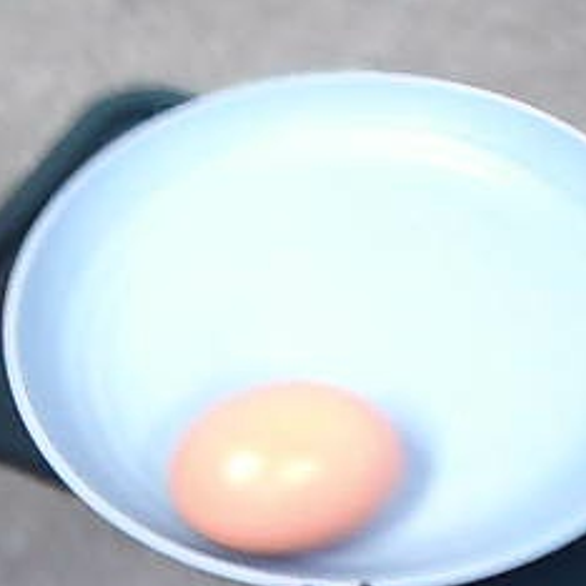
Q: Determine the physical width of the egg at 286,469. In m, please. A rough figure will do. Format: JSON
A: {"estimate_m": 0.04}
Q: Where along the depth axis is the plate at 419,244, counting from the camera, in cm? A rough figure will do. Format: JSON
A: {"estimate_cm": 37}
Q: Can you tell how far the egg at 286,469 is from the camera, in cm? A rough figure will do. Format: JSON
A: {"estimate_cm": 27}
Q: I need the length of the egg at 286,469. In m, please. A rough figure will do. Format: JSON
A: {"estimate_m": 0.06}
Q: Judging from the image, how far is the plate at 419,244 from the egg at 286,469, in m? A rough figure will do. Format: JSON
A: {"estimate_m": 0.12}
